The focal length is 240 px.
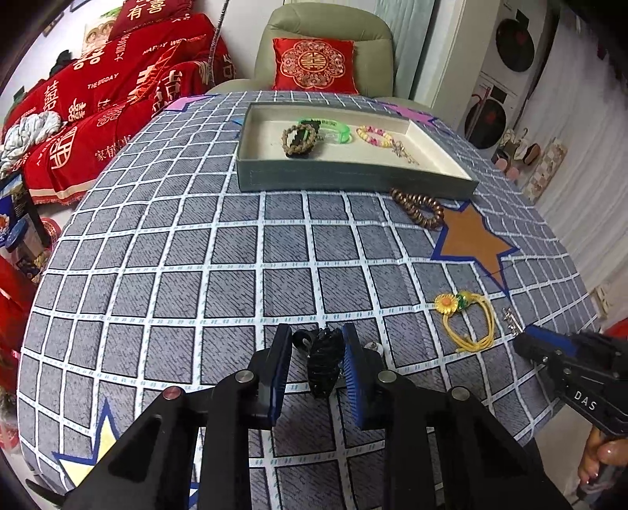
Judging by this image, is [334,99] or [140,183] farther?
[334,99]

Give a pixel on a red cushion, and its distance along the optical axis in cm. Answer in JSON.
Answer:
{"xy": [314, 65], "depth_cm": 84.0}

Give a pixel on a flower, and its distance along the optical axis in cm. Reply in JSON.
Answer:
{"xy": [468, 320], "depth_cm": 16.5}

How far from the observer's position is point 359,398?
0.072 m

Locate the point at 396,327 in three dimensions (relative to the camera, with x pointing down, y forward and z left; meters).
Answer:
(0.040, 0.155, -0.054)

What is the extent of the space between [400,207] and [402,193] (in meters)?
0.019

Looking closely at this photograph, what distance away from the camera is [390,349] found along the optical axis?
0.476ft

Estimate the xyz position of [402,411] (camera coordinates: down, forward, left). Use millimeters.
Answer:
(43, 61, -26)

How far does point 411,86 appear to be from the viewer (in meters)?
1.089

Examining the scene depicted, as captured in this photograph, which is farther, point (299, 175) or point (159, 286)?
point (299, 175)

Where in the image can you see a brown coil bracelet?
[418, 207]

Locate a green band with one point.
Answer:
[334, 126]

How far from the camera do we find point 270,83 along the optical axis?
36.30 inches

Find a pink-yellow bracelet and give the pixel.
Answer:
[375,135]

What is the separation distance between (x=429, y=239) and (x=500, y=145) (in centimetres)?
232.3

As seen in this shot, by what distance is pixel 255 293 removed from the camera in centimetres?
15.7

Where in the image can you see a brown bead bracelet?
(298, 141)

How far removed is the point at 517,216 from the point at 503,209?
40 mm

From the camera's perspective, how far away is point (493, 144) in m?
1.512

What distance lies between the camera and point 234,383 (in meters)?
0.073

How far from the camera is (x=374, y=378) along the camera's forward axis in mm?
78

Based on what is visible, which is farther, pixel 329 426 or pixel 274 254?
pixel 274 254

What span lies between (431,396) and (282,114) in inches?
16.05
